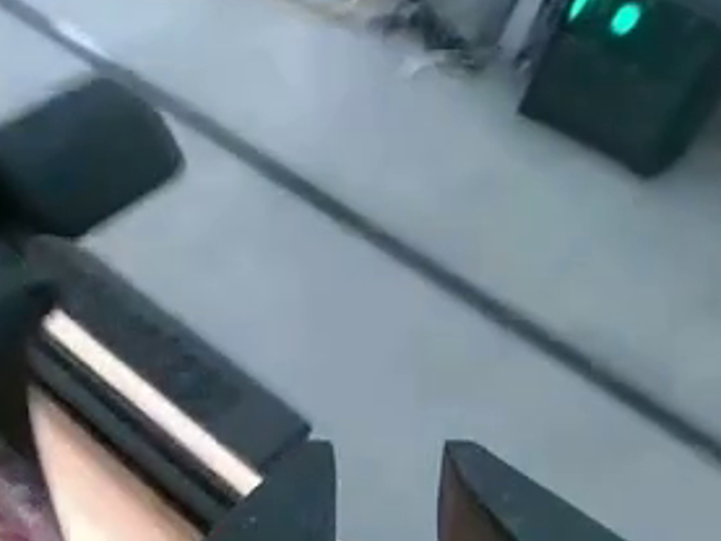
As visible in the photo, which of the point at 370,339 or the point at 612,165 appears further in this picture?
the point at 612,165

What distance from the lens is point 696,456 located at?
1574mm

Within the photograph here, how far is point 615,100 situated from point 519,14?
19.16 inches

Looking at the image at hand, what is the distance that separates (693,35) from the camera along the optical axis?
2.053 m

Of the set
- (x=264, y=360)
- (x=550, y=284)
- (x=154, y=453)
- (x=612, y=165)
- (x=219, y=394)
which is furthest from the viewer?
(x=612, y=165)

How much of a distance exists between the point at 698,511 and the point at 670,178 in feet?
3.792

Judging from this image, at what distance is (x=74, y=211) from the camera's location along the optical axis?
177 mm

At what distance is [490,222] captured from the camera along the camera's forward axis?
6.591 ft

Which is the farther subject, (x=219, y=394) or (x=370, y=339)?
(x=370, y=339)

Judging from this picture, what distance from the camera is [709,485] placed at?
4.995 ft

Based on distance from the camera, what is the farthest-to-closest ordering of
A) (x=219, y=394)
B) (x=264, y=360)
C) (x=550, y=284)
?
(x=550, y=284) > (x=264, y=360) > (x=219, y=394)

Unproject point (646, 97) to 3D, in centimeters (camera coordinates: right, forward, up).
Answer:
(70.1, 217.5, 42.1)

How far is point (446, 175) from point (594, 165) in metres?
0.463

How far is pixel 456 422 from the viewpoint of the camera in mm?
1502

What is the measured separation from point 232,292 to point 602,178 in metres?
1.140

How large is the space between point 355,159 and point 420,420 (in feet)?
2.666

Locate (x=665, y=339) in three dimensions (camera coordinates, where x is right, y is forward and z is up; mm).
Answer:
(634, 1811, -148)

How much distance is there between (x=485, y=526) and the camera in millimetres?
88

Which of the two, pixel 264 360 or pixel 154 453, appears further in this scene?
pixel 264 360

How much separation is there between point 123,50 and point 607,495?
1.689m

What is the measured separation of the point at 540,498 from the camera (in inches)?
3.41

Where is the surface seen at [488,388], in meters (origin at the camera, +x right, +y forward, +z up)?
(0.235, 1.587, -0.222)

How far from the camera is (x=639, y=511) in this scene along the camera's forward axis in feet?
4.717
